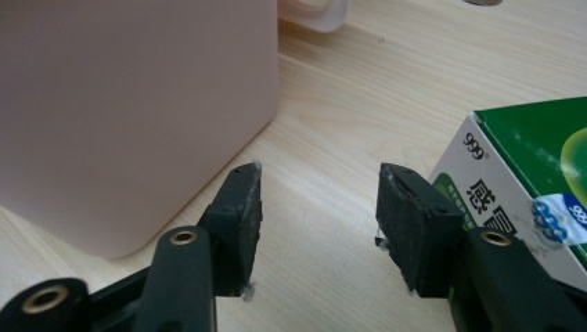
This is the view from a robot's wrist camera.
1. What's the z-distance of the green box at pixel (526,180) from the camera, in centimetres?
9.3 centimetres, roughly.
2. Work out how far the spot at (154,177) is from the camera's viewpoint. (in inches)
Around 5.5 inches.
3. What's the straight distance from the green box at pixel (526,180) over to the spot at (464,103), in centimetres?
My estimate is 15.2 centimetres.
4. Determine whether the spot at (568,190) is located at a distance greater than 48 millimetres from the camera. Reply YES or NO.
YES.
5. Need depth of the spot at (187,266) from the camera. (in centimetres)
Close to 5.9 centimetres.
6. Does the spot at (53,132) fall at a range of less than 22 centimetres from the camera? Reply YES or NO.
YES.
